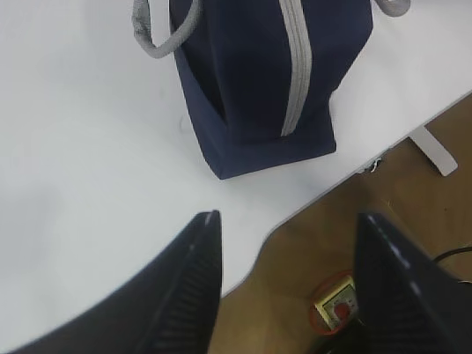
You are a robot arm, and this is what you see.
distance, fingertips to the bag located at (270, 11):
199mm.
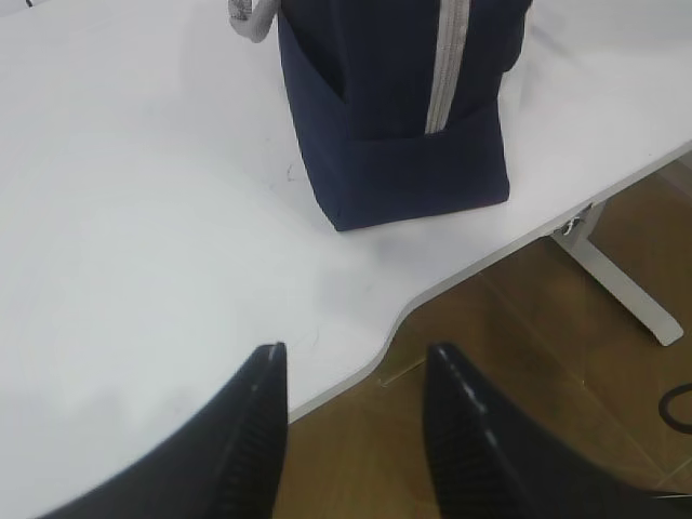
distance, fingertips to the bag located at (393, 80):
213mm.
